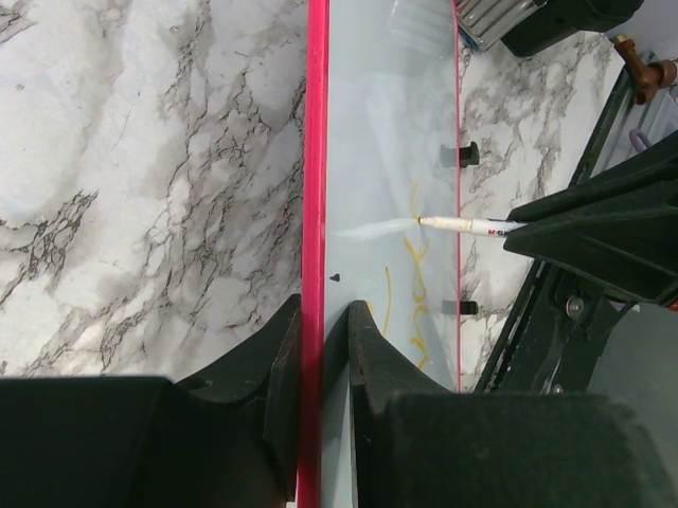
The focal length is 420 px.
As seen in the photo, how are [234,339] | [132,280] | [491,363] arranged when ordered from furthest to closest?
[491,363] → [234,339] → [132,280]

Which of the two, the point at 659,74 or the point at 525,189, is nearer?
the point at 525,189

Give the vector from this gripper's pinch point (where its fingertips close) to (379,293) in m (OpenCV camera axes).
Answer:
(0.023, -0.004, 0.027)

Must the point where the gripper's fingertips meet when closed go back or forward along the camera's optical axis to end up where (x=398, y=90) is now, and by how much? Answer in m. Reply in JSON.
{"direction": "forward", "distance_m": 0.064}

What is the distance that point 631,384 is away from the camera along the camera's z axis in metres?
0.524

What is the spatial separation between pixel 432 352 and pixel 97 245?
240mm

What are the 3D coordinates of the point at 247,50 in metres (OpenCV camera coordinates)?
(-0.078, -0.173, 0.340)

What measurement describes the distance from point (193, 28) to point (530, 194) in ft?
1.248

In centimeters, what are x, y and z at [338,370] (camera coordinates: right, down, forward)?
(-0.1, 3.5, 12.8)

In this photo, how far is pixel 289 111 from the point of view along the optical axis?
1.160 feet

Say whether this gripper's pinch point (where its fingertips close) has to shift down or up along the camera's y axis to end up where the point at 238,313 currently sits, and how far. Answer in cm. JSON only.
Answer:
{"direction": "down", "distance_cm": 2.4}

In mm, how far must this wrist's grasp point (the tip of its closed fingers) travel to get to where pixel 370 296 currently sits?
25

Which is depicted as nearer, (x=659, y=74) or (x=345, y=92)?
(x=345, y=92)

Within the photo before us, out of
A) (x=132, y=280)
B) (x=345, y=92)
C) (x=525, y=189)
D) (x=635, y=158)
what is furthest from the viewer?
(x=525, y=189)

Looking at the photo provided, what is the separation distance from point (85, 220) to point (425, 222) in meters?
0.230

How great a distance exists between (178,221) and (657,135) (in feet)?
2.146

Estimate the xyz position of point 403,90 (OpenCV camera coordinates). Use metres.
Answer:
(0.033, -0.090, 0.220)

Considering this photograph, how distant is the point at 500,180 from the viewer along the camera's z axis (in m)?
0.455

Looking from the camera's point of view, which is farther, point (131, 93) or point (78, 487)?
point (131, 93)

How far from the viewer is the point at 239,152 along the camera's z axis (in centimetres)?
33.4

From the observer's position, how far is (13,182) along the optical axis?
268 millimetres

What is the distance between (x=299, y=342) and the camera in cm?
10.9

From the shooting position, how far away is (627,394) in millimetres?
519

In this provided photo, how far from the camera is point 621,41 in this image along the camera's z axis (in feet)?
1.837

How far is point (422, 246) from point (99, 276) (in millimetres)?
221

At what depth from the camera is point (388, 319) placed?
18.6 centimetres

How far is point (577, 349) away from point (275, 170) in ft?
1.329
